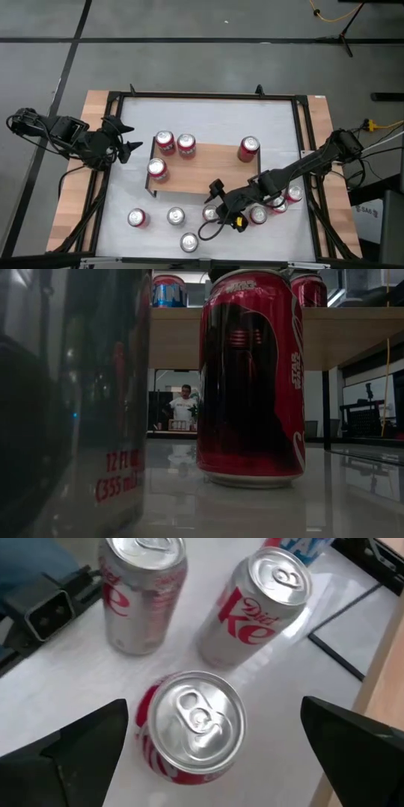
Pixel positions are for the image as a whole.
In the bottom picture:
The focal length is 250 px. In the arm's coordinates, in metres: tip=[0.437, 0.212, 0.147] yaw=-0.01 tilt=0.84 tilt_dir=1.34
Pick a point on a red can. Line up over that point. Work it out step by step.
Red can: pixel (190, 724)
Going straight down, the gripper lands at: (200, 728)
Error right in the image ~ -0.006 m
Error up in the image ~ 0.001 m
Image right, in the arm's axes = (cos(yaw), sin(yaw)) = (cos(-0.01), sin(-0.01)) = (1.000, -0.010)
Image up, in the arm's axes = (-sin(yaw), cos(yaw)) = (0.010, 1.000)
Move = error right * image right + error up * image up = -0.006 * (1.000, -0.010) + 0.001 * (0.010, 1.000) = (-0.006, 0.001) m
Goal = tip + move = (0.437, 0.212) + (-0.006, 0.001) = (0.431, 0.213) m
Length of the move = sqrt((-0.006)**2 + 0.001**2) = 0.006 m
Lined up to begin with (within 0.02 m)? 0.006 < 0.02, so yes
